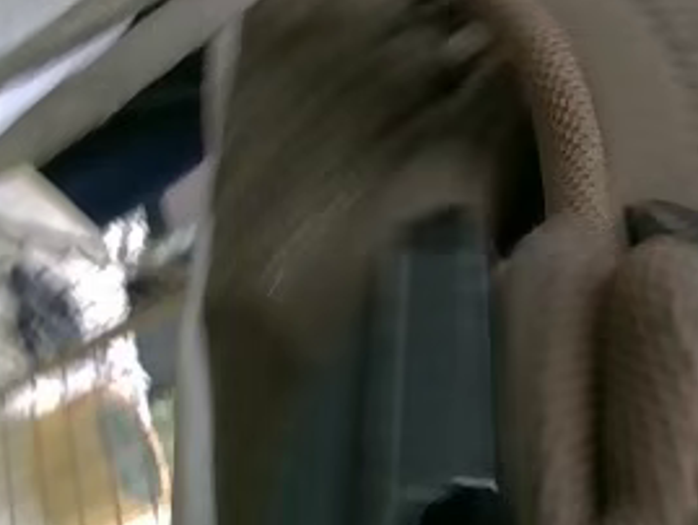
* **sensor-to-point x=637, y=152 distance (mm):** 96
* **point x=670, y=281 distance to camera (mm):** 68
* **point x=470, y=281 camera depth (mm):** 75
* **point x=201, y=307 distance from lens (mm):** 108
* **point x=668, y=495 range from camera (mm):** 61
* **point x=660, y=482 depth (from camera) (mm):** 62
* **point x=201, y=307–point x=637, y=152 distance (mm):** 47
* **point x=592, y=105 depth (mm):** 96
